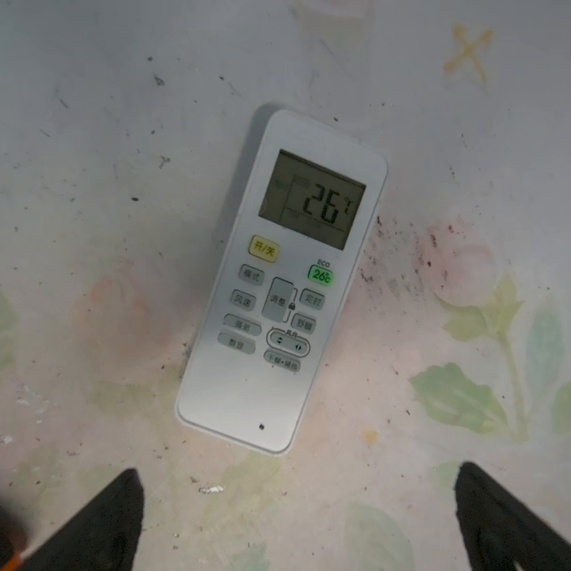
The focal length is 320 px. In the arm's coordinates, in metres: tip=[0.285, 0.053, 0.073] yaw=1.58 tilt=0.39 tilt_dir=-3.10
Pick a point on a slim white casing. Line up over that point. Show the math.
Slim white casing: pixel (241, 399)
Going straight down, the gripper lands at: (293, 400)
Gap right in the picture ≈ -0.025 m
Gap up in the picture ≈ 0.001 m
Picture right, in the arm's axes = (cos(yaw), sin(yaw)) = (cos(1.58), sin(1.58)) = (-0.009, 1.000)
Picture up, in the arm's axes = (-sin(yaw), cos(yaw)) = (-1.000, -0.009)
Move = gap right × picture right + gap up × picture up = -0.025 × (-0.009, 1.000) + 0.001 × (-1.000, -0.009) = (-0.001, -0.025) m
Goal = tip + move = (0.285, 0.053) + (-0.001, -0.025) = (0.284, 0.028) m
Length of the move = √((-0.001)² + (-0.025)²) = 0.025 m
Already lined up (within 0.02 m)? 0.025 ≥ 0.02, so no
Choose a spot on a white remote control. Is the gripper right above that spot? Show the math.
White remote control: pixel (317, 177)
Going straight down, the gripper lands at: (293, 400)
Gap right in the picture ≈ 0.011 m
Gap up in the picture ≈ 0.098 m
Picture right, in the arm's axes = (cos(yaw), sin(yaw)) = (cos(1.58), sin(1.58)) = (-0.009, 1.000)
Picture up, in the arm's axes = (-sin(yaw), cos(yaw)) = (-1.000, -0.009)
Move = gap right × picture right + gap up × picture up = 0.011 × (-0.009, 1.000) + 0.098 × (-1.000, -0.009) = (-0.098, 0.010) m
Goal = tip + move = (0.285, 0.053) + (-0.098, 0.010) = (0.187, 0.063) m
Length of the move = √((-0.098)² + 0.010²) = 0.099 m
Lined up (within 0.02 m)? 0.099 ≥ 0.02, so no
